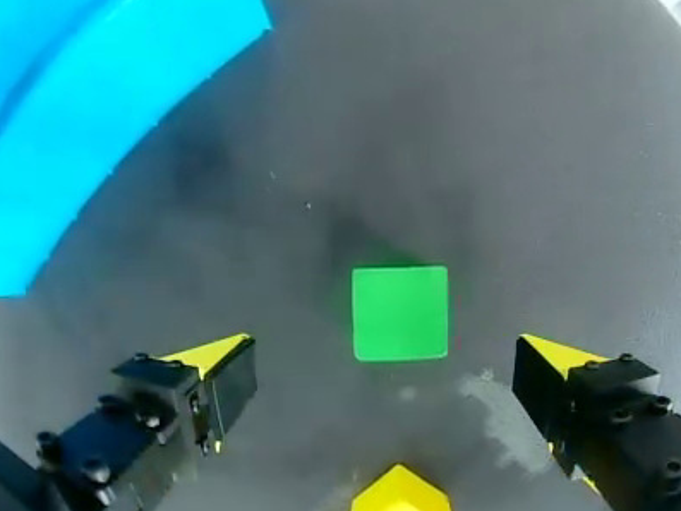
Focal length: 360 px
Camera-to-green cube seen at (400,312) range? -> approximately 10.8 cm
Camera-to-point at (594,234) range? -> approximately 12.6 cm
Camera-to-point at (417,504) range? -> approximately 11.1 cm
Camera-to-point at (577,319) range? -> approximately 12.6 cm
Camera-to-point at (333,71) range? -> approximately 14.0 cm
Camera-to-point at (402,383) range? -> approximately 13.5 cm
is the point at (536,30) closer than 32 cm to the camera
Reply YES or NO. -> YES
Along the viewing direction, how far away is the point at (414,96)? -> approximately 13.6 cm
